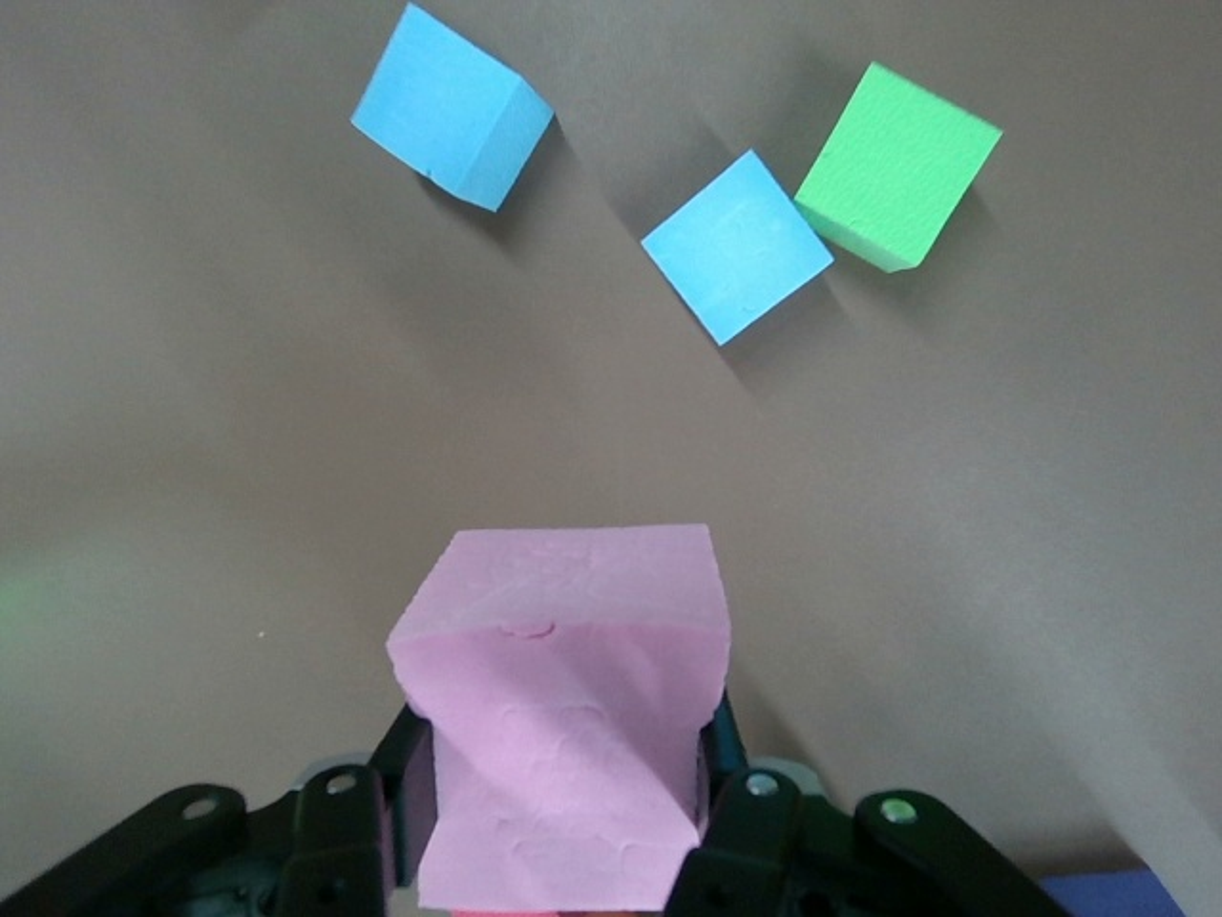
(1) Quick check: width of one of the blue blocks? Round it.
Solution: 8 cm
(2) Who's farther from the camera here, the green block at column 896, row 163 or the pink block at column 562, row 726?
Solution: the green block
(3) What's the z-distance of the blue blocks from the camera? Round it.
Solution: 33 cm
